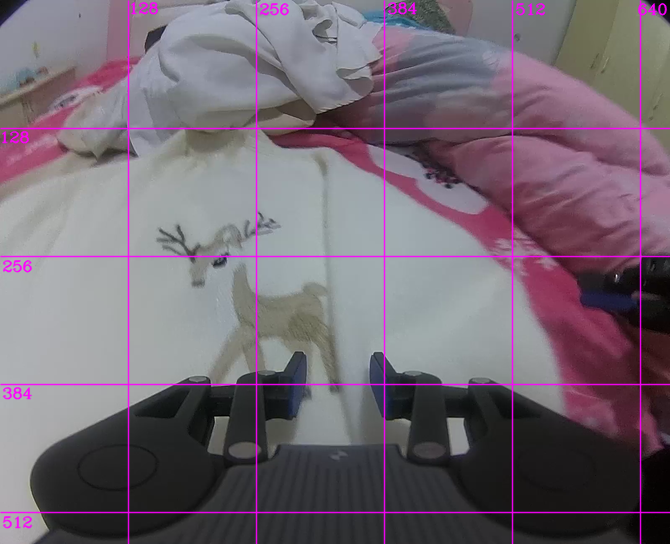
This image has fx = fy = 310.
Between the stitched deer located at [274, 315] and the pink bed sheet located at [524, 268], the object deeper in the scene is the pink bed sheet.
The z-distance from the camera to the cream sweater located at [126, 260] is twenty-one centimetres.
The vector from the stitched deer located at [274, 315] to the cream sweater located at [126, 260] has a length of fourteen centimetres.
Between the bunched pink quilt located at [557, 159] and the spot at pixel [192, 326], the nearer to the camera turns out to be the spot at pixel [192, 326].
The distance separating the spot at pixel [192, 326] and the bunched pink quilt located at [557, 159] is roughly forty centimetres.
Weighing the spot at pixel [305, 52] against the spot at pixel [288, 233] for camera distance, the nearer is the spot at pixel [288, 233].
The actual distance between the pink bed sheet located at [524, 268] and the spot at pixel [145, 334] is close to thirty-six centimetres.
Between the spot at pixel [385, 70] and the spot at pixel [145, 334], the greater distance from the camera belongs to the spot at pixel [385, 70].
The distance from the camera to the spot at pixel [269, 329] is nineteen centimetres.
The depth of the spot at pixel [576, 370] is twenty-two centimetres.
